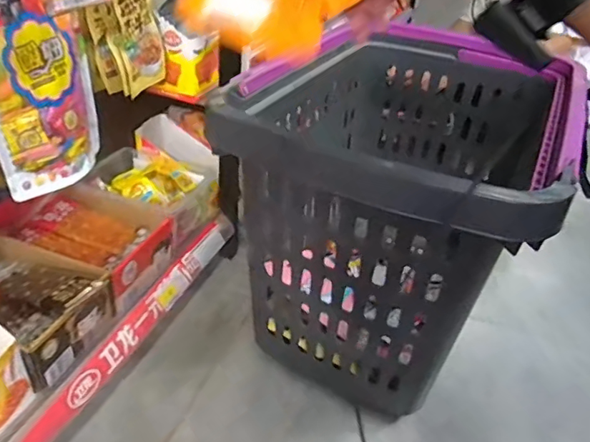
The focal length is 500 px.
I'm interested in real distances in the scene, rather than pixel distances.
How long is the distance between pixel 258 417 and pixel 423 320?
1.020ft

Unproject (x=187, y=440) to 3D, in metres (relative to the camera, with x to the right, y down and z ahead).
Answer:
(-0.156, 0.317, 0.724)

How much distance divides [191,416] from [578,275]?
2.920 ft

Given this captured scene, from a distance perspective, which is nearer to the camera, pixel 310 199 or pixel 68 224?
pixel 310 199

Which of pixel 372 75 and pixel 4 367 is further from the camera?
pixel 372 75

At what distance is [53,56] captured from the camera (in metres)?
0.648

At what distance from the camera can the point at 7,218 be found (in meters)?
0.811

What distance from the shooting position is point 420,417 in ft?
2.539

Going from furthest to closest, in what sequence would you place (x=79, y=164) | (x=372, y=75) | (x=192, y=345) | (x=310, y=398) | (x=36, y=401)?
(x=372, y=75) > (x=192, y=345) > (x=310, y=398) > (x=79, y=164) > (x=36, y=401)

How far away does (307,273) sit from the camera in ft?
2.200

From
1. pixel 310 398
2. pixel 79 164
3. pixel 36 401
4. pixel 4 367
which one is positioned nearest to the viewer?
pixel 4 367

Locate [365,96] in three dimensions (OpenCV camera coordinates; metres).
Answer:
(0.148, -0.261, 1.055)

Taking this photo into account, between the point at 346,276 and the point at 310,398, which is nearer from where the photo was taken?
the point at 346,276

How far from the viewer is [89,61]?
0.730 metres

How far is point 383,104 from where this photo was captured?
1053mm

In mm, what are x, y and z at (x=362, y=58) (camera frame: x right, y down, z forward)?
(137, -327, 1021)

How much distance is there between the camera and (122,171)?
0.938 m

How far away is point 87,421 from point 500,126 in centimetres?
87.3

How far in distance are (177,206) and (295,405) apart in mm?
383

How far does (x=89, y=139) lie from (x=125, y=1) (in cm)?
20.3

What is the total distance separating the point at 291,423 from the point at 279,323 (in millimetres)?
161

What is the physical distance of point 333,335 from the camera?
2.407ft

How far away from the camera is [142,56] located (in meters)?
0.774
